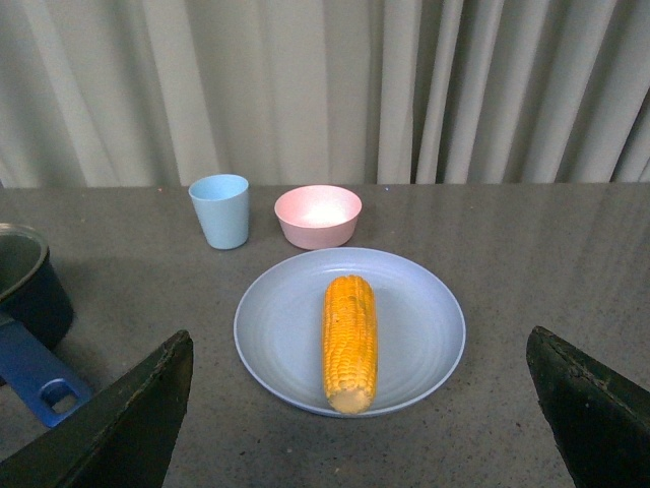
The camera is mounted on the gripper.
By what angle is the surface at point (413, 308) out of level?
about 19 degrees

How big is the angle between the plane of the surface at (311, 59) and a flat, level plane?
about 86 degrees

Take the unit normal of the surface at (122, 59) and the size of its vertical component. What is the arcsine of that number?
about 3 degrees

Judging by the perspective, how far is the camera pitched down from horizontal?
about 33 degrees

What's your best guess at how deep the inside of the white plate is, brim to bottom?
about 0.025 meters

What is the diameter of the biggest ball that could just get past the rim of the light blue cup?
about 0.072 meters

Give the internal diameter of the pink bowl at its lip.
about 0.109 meters

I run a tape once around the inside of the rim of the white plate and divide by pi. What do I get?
about 0.214 meters

